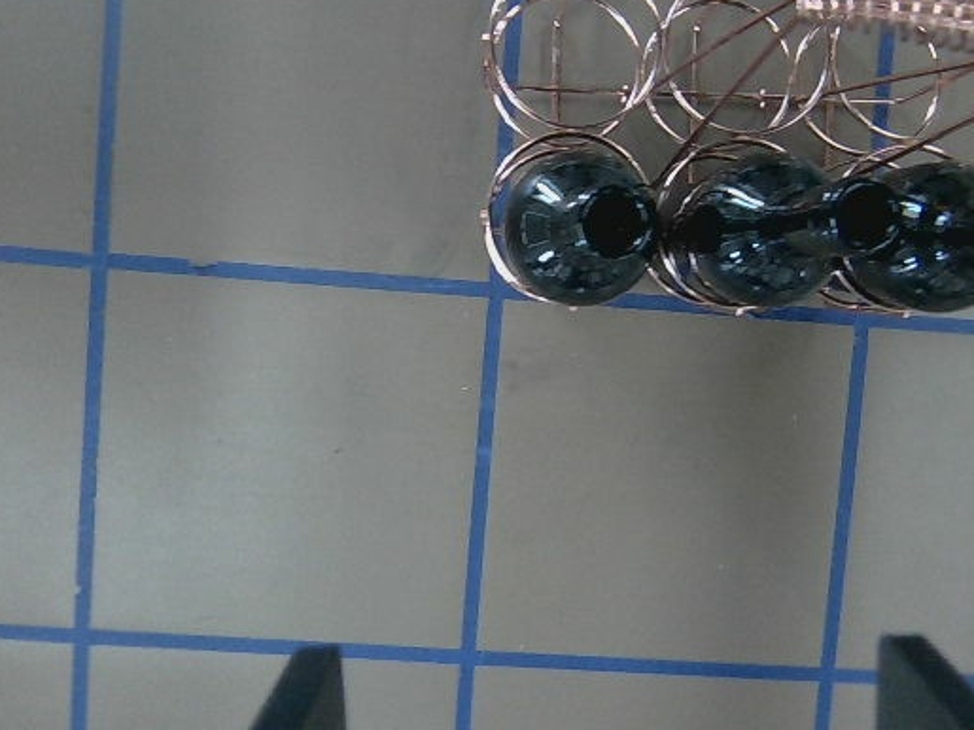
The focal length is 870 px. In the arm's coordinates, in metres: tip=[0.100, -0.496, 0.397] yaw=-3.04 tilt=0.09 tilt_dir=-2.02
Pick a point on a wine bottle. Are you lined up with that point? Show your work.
Wine bottle: pixel (965, 237)
Where the gripper would land: (531, 419)
Error right in the picture: about 0.179 m
Error up in the picture: about 0.095 m
Picture right, in the arm's axes = (cos(yaw), sin(yaw)) = (cos(-3.04), sin(-3.04)) = (-0.995, -0.101)
Picture up, in the arm's axes = (-sin(yaw), cos(yaw)) = (0.101, -0.995)
Move = error right * picture right + error up * picture up = 0.179 * (-0.995, -0.101) + 0.095 * (0.101, -0.995) = (-0.169, -0.113) m
Goal = tip + move = (0.100, -0.496) + (-0.169, -0.113) = (-0.069, -0.609) m
Length of the move = sqrt((-0.169)^2 + (-0.113)^2) = 0.203 m
Lined up (within 0.02 m)? 0.203 >= 0.02, so no
